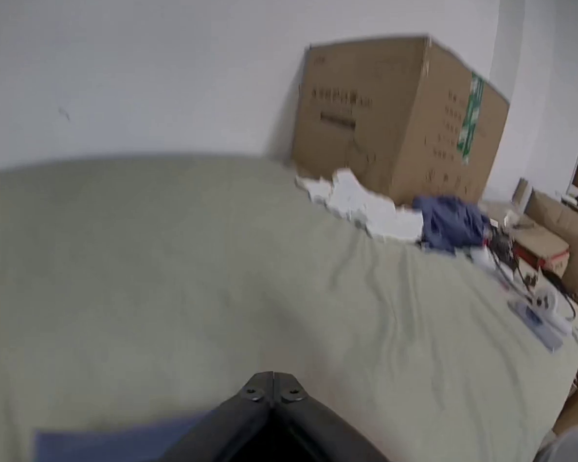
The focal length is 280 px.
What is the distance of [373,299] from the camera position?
391 millimetres

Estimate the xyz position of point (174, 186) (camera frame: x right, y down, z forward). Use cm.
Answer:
(-28.3, -11.6, 64.5)

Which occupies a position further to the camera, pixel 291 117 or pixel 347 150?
pixel 291 117

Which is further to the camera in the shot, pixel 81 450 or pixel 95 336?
pixel 95 336

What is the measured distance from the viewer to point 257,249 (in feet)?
1.49

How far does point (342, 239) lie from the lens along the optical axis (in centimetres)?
54.8

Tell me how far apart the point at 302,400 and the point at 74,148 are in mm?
1140

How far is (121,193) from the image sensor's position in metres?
0.56

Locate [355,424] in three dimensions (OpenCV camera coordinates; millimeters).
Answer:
(65, 179, 210)

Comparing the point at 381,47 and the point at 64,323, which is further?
the point at 381,47

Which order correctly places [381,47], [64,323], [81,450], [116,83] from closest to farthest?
[81,450]
[64,323]
[381,47]
[116,83]

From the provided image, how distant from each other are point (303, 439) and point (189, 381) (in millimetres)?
201

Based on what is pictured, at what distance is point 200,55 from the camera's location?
2.798ft

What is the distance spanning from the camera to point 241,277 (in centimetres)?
37.8

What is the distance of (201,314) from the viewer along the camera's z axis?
30.0 centimetres

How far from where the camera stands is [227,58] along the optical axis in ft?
2.94

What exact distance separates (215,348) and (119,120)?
95.3 cm

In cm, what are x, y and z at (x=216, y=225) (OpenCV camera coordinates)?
(-13.4, -1.1, 50.0)

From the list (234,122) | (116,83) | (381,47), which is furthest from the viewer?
(234,122)

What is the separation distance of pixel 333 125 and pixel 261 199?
0.43m

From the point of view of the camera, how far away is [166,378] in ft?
0.71

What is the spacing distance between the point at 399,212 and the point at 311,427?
0.65m

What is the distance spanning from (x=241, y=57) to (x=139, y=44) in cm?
38.1
